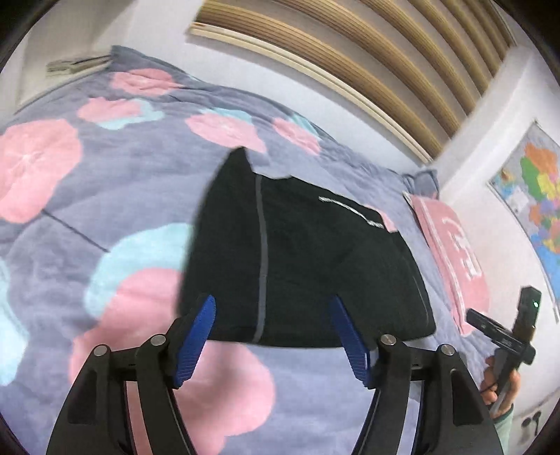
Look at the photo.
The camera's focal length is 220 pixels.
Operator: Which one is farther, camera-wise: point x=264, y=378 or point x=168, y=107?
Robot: point x=168, y=107
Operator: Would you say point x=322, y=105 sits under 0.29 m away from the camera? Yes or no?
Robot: no
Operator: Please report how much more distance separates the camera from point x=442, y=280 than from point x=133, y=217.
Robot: 0.372 m
